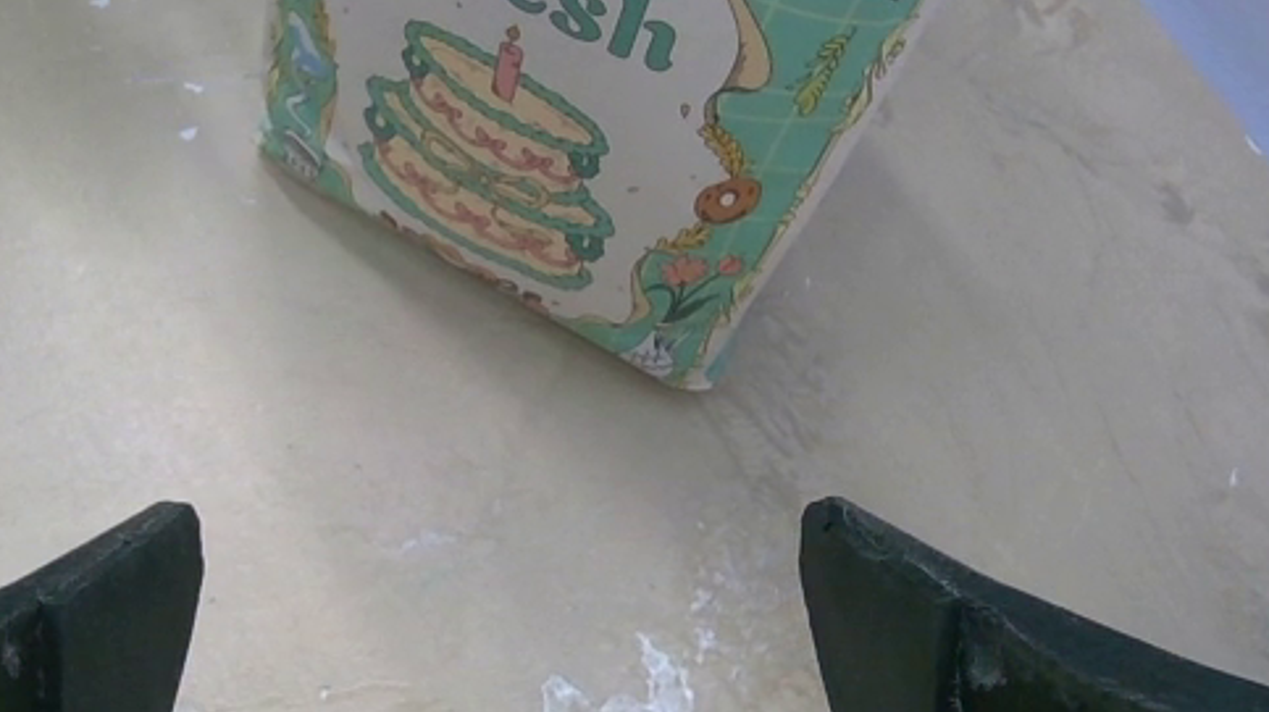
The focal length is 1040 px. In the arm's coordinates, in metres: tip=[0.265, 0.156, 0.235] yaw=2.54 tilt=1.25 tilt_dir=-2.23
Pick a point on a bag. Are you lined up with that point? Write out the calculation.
Bag: at (602, 3)
Spot straight below the gripper: (390, 679)
Error right in the image: about 0.034 m
Error up in the image: about 0.143 m
Image right, in the arm's axes = (cos(yaw), sin(yaw)) = (cos(2.54), sin(2.54)) = (-0.824, 0.566)
Image up, in the arm's axes = (-sin(yaw), cos(yaw)) = (-0.566, -0.824)
Move = error right * image right + error up * image up = 0.034 * (-0.824, 0.566) + 0.143 * (-0.566, -0.824) = (-0.109, -0.099) m
New position = tip + move = (0.265, 0.156) + (-0.109, -0.099) = (0.156, 0.057) m
Length of the move = sqrt((-0.109)^2 + (-0.099)^2) = 0.147 m
Lined up (within 0.02 m)? 0.147 >= 0.02, so no
